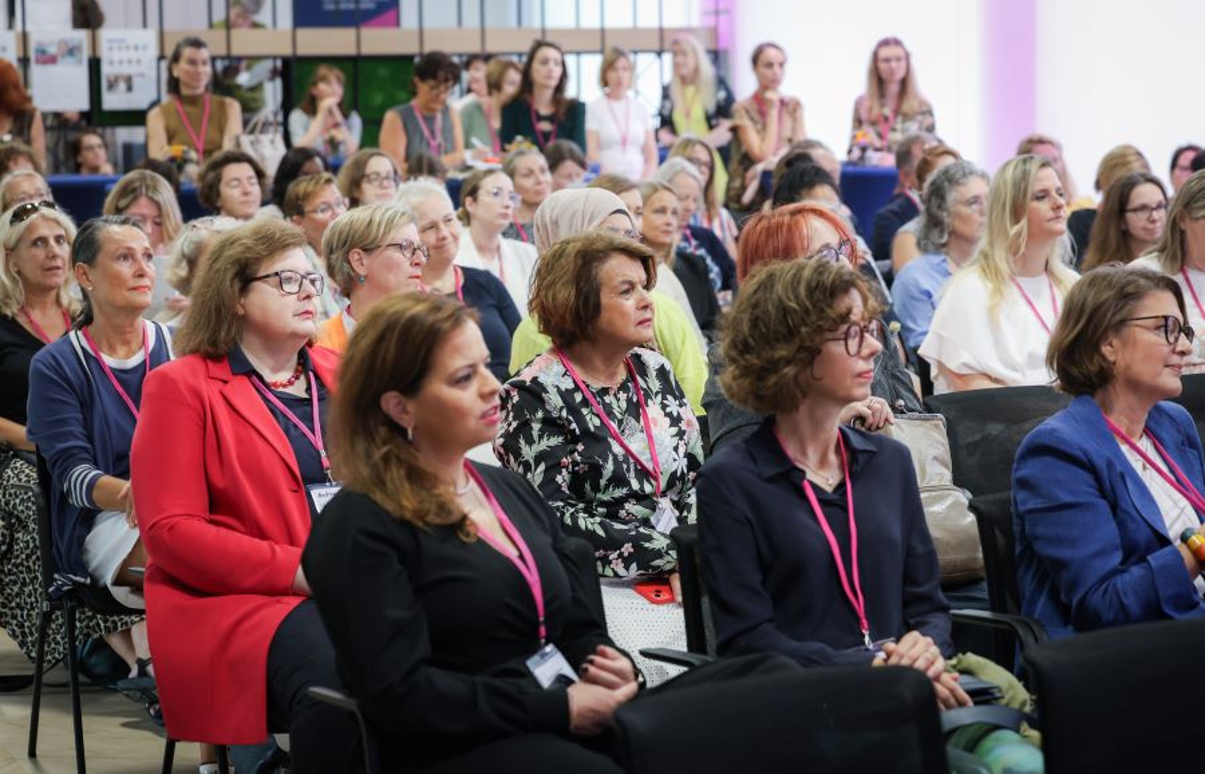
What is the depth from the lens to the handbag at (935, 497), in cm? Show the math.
Edges: (910, 412), (975, 580)
Actual size across the line of sight ~ 37.6 cm
Size in pixels = sqrt((975 - 910)**2 + (580 - 412)**2) = 180 px
Focal length ~ 1610 px
Distance = focal length * actual size / size in pixels = 1610 * 37.6 / 180 = 336.3 cm
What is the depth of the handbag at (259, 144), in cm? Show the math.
Edges: (265, 109), (270, 179)
Actual size across the line of sight ~ 37.8 cm
Size in pixels = sqrt((270 - 265)**2 + (179 - 109)**2) = 70 px
Distance = focal length * actual size / size in pixels = 1610 * 37.8 / 70 = 869.4 cm
